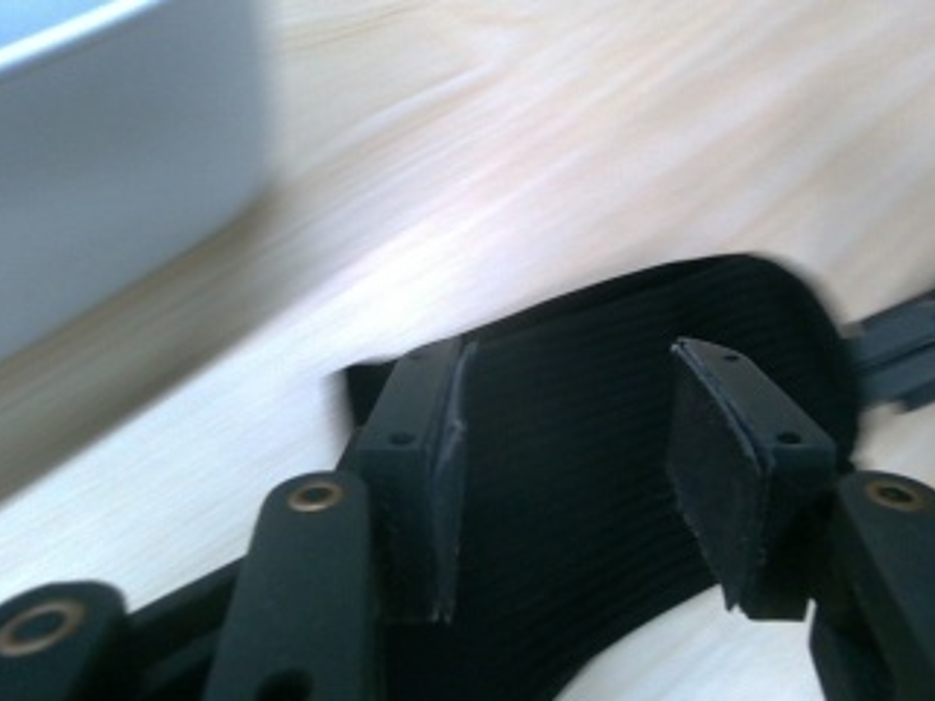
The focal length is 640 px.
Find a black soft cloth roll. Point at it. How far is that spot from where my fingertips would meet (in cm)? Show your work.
Where the fingertips would meet: at (562, 392), depth: about 11.4 cm
Black soft cloth roll: at (582, 562), depth: about 15.2 cm
Ahead = object depth - fingertip depth = 15.2 - 11.4 = 3.8 cm
Right of the fingertips: about 0.8 cm
Down from the fingertips: about 4.3 cm
Distance = sqrt(ahead^2 + right^2 + down^2) = sqrt(3.8^2 + 0.8^2 + 4.3^2) = 5.8 cm
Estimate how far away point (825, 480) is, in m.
0.071
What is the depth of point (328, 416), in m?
0.157
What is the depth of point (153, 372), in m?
0.149
